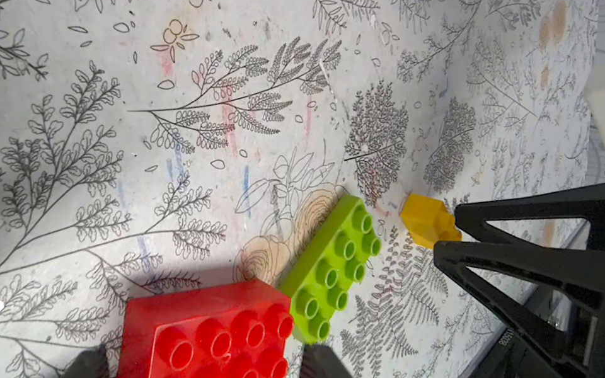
* **closest between the point at (259, 312) and the point at (11, 359):** The point at (11, 359)
* **the point at (578, 210) depth beyond the point at (14, 131):** 15 cm
* **the point at (125, 41) z-depth:** 12 cm
* **the point at (432, 361) camera distance:** 35 cm
* **camera range to the point at (14, 132):** 10 cm
